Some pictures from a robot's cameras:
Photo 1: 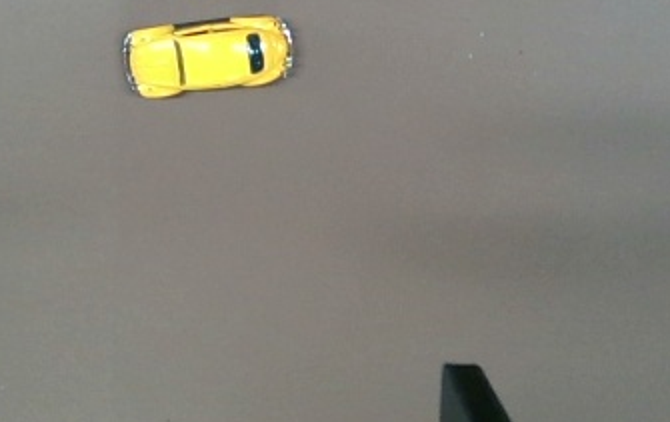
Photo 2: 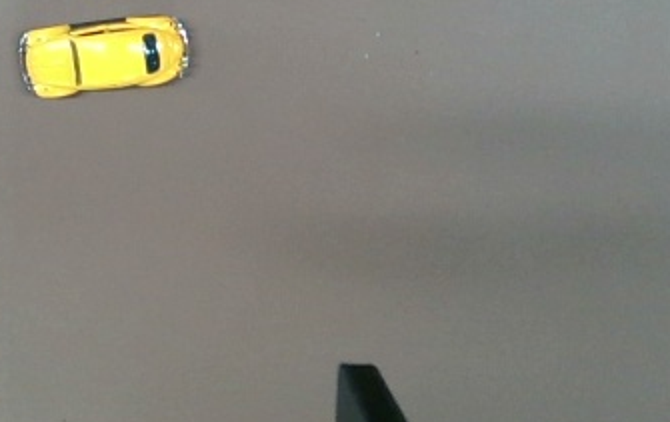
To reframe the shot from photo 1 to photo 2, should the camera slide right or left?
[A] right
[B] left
A
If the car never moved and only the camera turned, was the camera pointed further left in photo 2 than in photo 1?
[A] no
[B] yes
A
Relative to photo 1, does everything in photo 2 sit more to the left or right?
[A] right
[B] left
B
